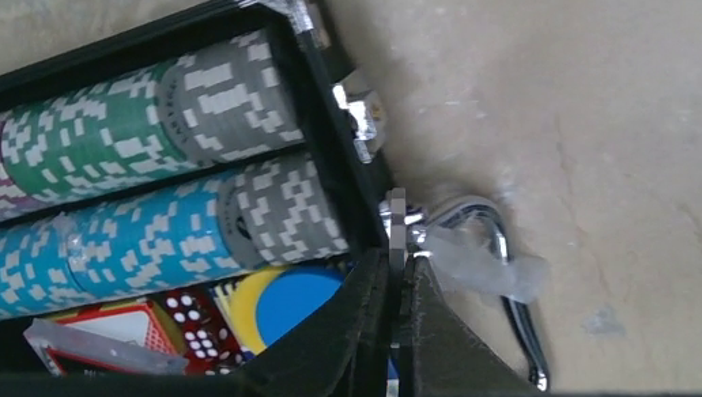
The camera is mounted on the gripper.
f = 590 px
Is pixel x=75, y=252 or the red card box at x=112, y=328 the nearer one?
Pixel x=75, y=252
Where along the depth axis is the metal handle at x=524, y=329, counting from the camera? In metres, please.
0.240 m
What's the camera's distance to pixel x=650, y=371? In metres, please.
0.242 m
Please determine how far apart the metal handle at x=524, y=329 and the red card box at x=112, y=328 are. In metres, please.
0.180 m
